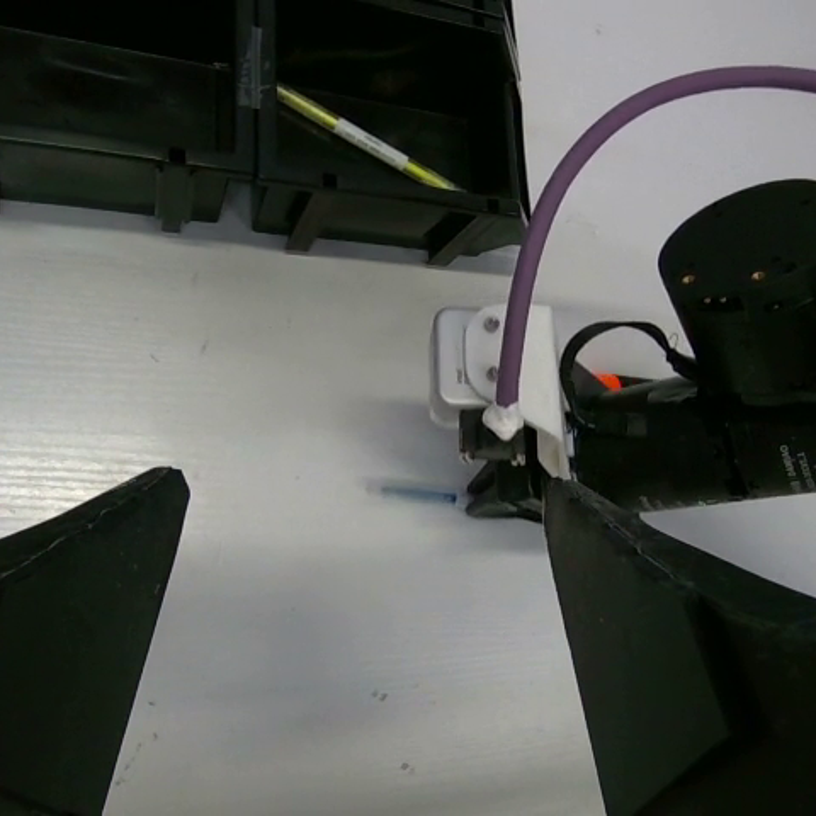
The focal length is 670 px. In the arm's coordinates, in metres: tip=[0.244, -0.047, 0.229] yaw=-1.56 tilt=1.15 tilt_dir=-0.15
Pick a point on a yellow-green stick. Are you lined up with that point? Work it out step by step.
Yellow-green stick: at (356, 140)
Spot straight below the gripper: (229, 536)
Offset right in the picture ~ 0.058 m
Offset up in the picture ~ 0.239 m
Picture right, in the arm's axes = (cos(yaw), sin(yaw)) = (cos(-1.56), sin(-1.56)) = (0.011, -1.000)
Picture up, in the arm's axes = (-sin(yaw), cos(yaw)) = (1.000, 0.011)
Move = offset right * picture right + offset up * picture up = 0.058 * (0.011, -1.000) + 0.239 * (1.000, 0.011) = (0.240, -0.055) m
New position = tip + move = (0.244, -0.047) + (0.240, -0.055) = (0.484, -0.102) m
Distance to move = sqrt(0.240**2 + (-0.055)**2) = 0.246 m
Lined up (within 0.02 m)? 0.246 >= 0.02, so no
